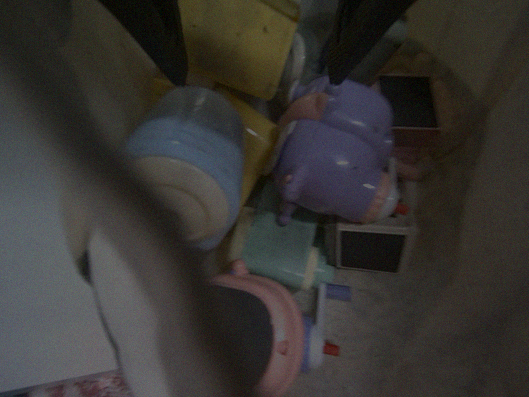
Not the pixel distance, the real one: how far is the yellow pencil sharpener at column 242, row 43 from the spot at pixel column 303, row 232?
About 132 mm apart.

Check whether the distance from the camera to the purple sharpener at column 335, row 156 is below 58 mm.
nope

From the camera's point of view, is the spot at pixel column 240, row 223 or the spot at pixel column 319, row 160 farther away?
the spot at pixel column 240, row 223

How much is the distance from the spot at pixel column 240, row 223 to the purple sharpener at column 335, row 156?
Roughly 86 mm in a straight line.

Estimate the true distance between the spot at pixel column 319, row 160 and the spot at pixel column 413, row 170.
Roughly 88 mm in a straight line.

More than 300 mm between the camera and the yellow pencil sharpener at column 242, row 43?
nope

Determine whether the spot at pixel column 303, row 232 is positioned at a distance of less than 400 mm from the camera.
yep

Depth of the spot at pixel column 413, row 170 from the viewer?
It's about 169 mm away.

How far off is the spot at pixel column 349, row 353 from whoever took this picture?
The spot at pixel column 349, row 353 sits about 149 mm away.

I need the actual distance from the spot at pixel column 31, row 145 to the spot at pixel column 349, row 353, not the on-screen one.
Looks like 275 mm.

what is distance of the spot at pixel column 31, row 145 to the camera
Its depth is about 168 mm.

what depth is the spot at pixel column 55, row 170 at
About 180 mm.

